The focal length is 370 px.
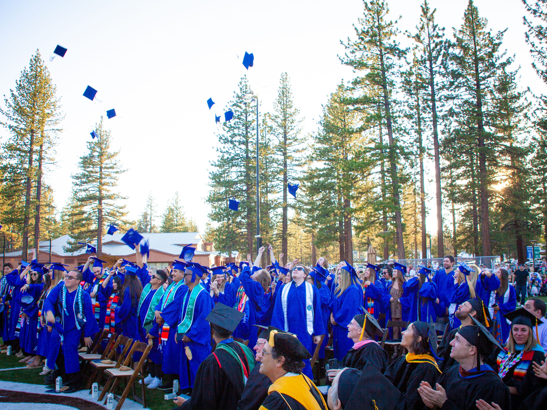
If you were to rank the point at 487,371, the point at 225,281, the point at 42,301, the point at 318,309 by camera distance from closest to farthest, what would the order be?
the point at 487,371, the point at 318,309, the point at 42,301, the point at 225,281

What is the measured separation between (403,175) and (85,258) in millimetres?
37849

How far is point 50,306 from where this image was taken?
242 inches

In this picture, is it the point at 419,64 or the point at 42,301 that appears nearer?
the point at 42,301

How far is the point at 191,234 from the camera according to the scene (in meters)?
54.6

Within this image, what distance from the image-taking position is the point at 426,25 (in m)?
23.8

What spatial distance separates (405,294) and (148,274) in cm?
566

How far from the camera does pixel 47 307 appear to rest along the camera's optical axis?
20.1 ft

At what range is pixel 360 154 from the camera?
80.1 feet

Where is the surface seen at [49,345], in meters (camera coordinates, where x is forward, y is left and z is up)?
(6.17, 3.76, -2.36)

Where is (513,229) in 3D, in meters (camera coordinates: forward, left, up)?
(33.53, -21.52, -2.23)

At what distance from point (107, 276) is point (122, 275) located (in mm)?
536

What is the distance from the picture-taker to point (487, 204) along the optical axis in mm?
22499

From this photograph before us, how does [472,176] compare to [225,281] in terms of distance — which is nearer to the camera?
[225,281]

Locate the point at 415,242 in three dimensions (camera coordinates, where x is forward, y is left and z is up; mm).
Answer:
(44004, -16787, -4456)

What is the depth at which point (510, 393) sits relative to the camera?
3.31 meters

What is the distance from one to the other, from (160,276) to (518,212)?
3360cm

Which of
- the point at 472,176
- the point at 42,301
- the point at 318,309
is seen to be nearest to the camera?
the point at 318,309

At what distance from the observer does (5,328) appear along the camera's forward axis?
9.25 meters

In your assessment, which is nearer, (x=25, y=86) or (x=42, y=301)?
(x=42, y=301)

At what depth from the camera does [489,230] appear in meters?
36.8

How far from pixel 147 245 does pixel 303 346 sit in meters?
7.26

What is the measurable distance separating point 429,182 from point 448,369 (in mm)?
34536
